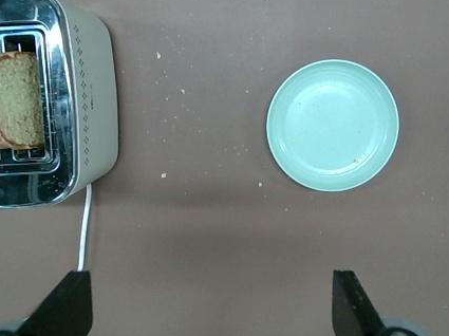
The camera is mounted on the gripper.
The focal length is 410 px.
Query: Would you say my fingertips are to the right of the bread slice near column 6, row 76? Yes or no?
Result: yes
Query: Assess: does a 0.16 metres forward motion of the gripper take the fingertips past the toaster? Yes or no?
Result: no
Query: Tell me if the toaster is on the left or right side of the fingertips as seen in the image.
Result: left
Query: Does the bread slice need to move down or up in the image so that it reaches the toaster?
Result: up
